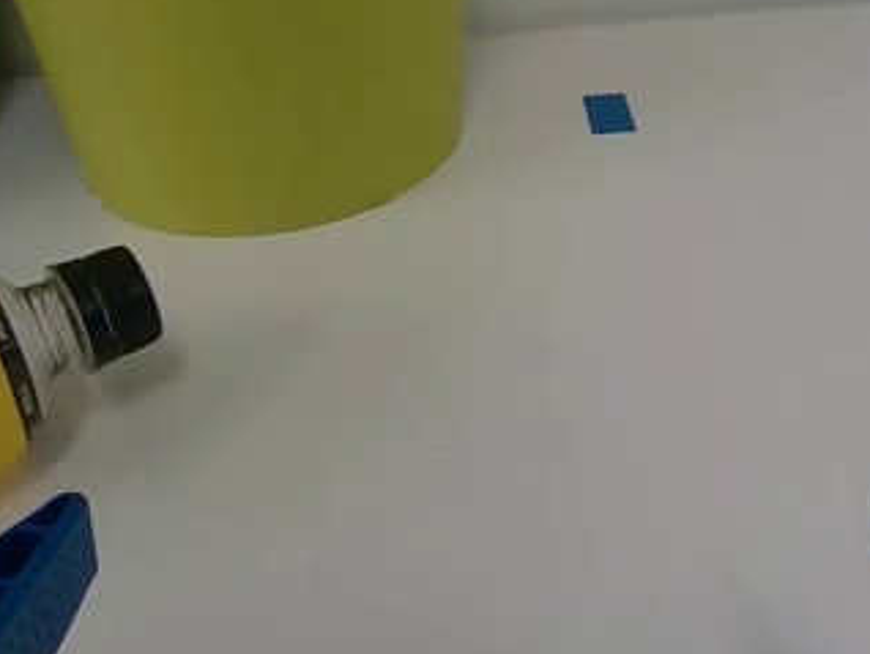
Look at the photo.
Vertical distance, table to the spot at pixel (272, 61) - 0.07 m
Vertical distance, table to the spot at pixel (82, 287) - 0.04 m
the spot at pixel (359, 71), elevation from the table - 0.06 m
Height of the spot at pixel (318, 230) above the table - 0.00 m
